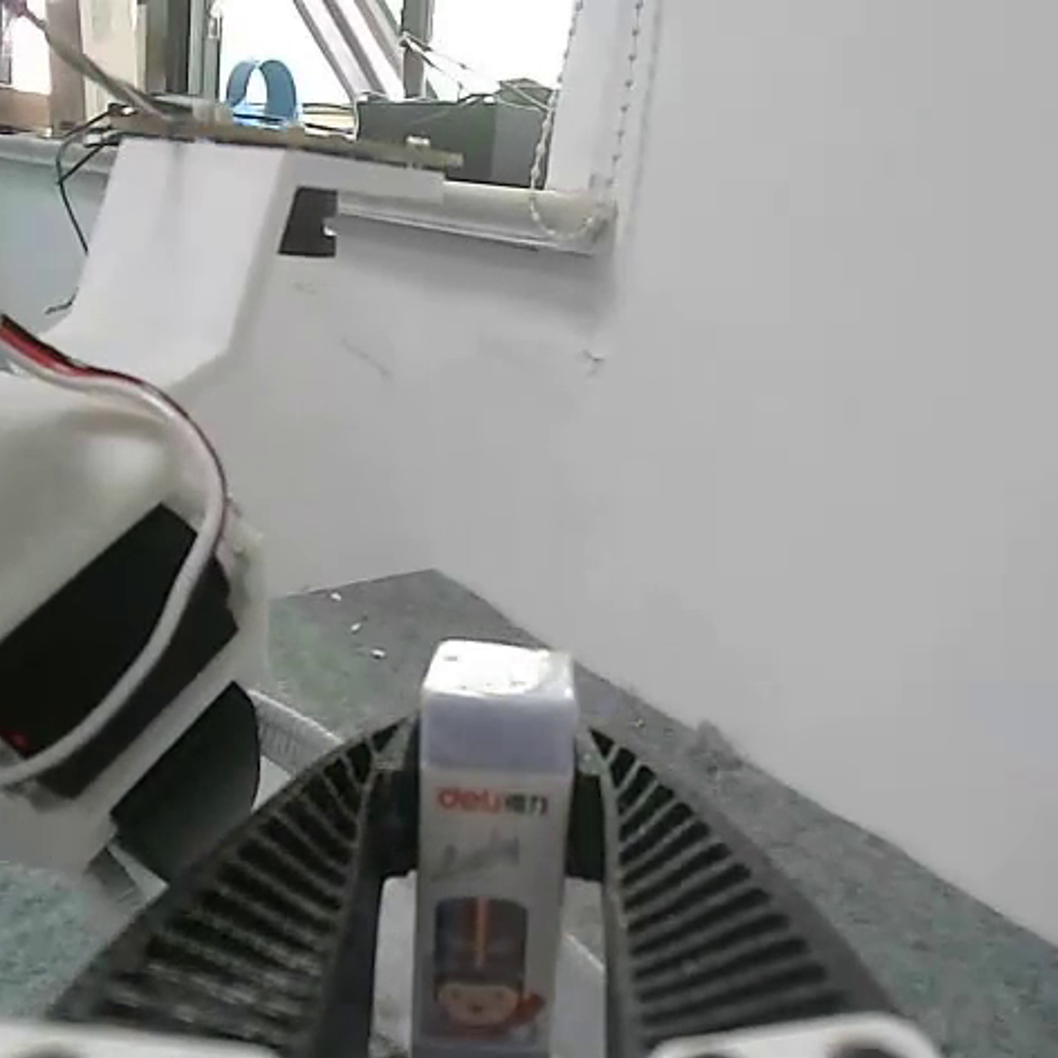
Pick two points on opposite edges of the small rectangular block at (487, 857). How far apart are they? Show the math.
Real size ≈ 1.7 cm
Edge pixels: (418, 856), (569, 860)
Size in pixels = √((569 - 418)² + (860 - 856)²) = 151 px
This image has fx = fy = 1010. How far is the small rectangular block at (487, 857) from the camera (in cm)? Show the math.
Distance from the camera = focal length · real size / size in pixels = 1010 · 1.7 / 151 = 11.4 cm
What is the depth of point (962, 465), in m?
0.436
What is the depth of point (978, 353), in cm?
42.7
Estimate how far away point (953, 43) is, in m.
0.428
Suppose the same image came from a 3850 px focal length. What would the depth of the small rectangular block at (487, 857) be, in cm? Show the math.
Distance from the camera = focal length · real size / size in pixels = 3850 · 1.7 / 151 = 43.3 cm
